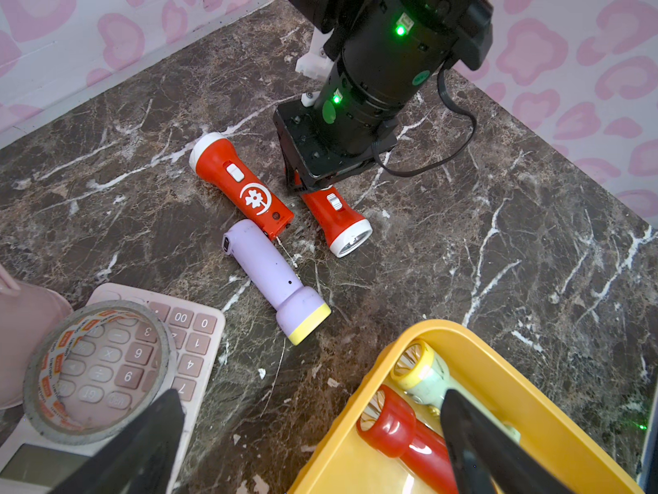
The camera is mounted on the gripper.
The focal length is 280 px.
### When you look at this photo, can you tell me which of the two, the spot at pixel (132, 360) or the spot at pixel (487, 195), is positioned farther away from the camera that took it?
spot at pixel (487, 195)

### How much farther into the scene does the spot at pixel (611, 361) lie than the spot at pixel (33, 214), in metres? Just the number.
0.094

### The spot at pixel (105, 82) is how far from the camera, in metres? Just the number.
0.316

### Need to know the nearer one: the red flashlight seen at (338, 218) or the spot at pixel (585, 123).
red flashlight seen at (338, 218)

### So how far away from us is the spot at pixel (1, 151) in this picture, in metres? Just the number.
0.264

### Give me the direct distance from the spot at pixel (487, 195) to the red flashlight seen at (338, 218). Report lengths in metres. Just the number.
0.235

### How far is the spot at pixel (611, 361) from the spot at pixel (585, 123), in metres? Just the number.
0.335

